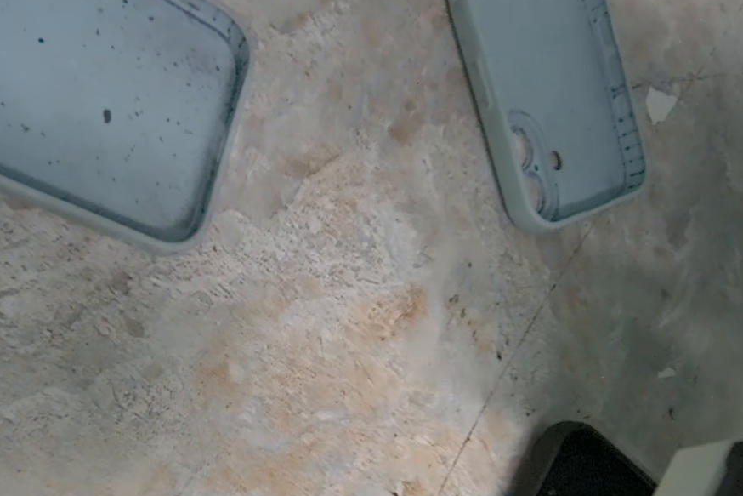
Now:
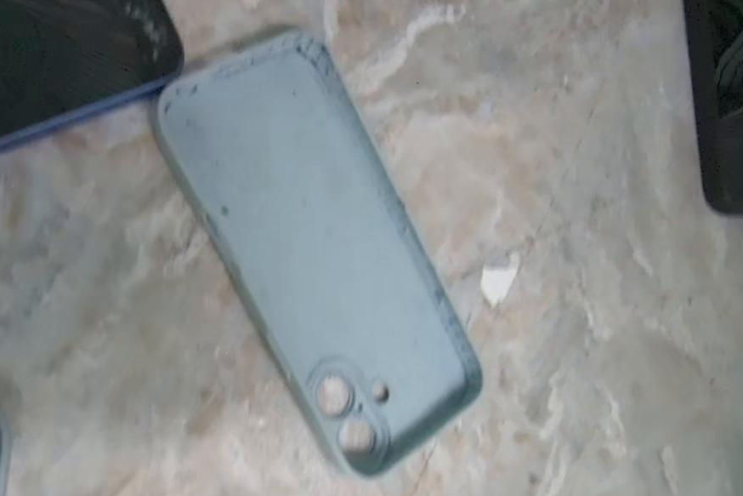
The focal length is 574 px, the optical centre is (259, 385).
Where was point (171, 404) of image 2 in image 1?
[380, 103]
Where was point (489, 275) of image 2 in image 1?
[653, 94]
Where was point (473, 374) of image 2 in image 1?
[635, 174]
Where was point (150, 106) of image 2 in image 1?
out of view
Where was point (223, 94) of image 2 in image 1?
out of view
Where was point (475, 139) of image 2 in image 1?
out of view
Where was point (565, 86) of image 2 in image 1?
out of view
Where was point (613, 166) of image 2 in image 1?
out of view
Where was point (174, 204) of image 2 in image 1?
out of view
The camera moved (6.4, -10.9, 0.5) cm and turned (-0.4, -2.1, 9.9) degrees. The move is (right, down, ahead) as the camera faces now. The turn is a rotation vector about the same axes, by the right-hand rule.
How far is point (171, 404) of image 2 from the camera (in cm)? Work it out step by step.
Same point in image 1: (380, 103)
Lens distortion: small, but non-square pixels can throw off triangulation
Depth ~ 19.8 cm
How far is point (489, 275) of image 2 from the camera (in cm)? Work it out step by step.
Same point in image 1: (653, 94)
Lens distortion: small, but non-square pixels can throw off triangulation
Depth ~ 24.4 cm
